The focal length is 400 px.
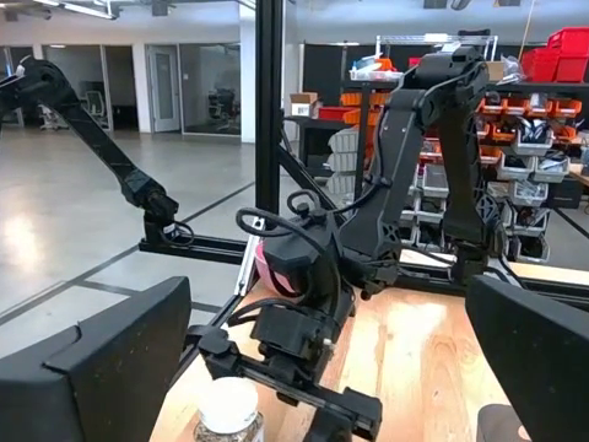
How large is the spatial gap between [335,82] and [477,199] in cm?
418.9

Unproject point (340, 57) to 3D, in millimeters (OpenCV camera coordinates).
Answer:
(509, -1819, 4428)

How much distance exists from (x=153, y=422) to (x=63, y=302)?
2472 millimetres

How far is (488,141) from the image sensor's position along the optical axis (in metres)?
2.081

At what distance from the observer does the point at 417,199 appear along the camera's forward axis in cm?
225.2

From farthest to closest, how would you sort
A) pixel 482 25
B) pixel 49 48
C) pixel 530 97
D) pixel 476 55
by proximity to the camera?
pixel 49 48, pixel 482 25, pixel 530 97, pixel 476 55

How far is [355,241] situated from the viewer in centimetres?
42.3

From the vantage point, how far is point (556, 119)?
6.478 feet

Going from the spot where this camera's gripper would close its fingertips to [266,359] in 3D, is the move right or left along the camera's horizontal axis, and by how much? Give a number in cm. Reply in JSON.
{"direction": "left", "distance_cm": 3.4}

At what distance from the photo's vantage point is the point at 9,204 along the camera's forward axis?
382.6cm

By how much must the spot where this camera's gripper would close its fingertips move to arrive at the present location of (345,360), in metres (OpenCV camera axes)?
(0.057, 0.161, 0.404)

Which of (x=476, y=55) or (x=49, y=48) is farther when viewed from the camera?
(x=49, y=48)

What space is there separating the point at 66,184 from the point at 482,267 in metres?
4.787

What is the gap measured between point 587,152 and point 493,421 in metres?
2.317

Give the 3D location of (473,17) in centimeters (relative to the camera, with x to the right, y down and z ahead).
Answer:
(194.8, -221.7, 435.0)

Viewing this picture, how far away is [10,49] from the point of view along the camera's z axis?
4.968 meters

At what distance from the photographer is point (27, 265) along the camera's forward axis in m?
2.587

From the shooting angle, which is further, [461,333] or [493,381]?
[461,333]

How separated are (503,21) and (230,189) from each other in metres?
3.448

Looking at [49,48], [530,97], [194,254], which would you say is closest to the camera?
[194,254]

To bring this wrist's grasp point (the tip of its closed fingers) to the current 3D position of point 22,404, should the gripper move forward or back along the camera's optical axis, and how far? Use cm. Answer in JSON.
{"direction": "back", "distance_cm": 6.0}

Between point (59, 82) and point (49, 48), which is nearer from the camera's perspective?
point (59, 82)

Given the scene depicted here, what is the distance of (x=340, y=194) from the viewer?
2.949 metres

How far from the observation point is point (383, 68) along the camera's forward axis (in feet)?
8.739

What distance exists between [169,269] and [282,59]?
217.0 cm

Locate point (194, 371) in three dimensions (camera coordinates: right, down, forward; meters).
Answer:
(-0.123, 0.185, 0.484)

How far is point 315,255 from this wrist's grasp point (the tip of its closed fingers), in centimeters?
25.2
